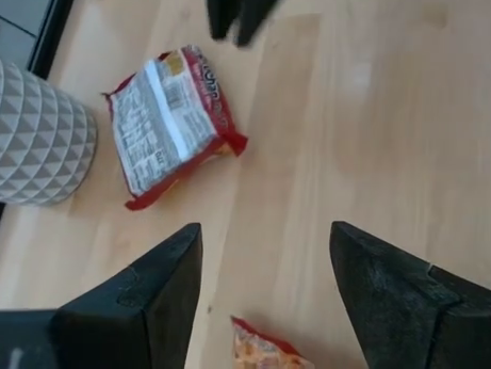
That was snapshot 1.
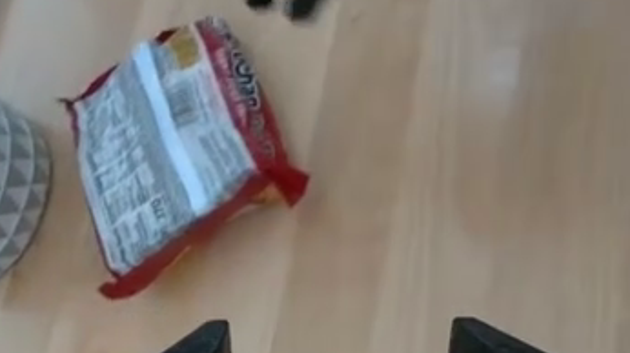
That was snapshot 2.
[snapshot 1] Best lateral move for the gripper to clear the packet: right.
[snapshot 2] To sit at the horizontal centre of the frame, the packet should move right.
